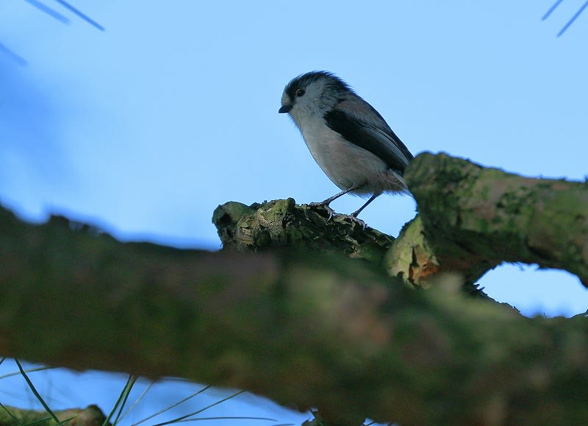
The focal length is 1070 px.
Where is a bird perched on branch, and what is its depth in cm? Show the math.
Location: (346, 138)
Edge pixels: (298, 76), (392, 193)
Size in pixels = √((392 − 298)² + (193 − 76)²) = 150 px
Actual size ≈ 6.3 cm
Distance = focal length × actual size / size in pixels = 1070 × 6.3 / 150 = 44.9 cm
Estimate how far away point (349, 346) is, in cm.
19.7
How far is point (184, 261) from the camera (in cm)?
20.0
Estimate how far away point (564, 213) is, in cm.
22.2
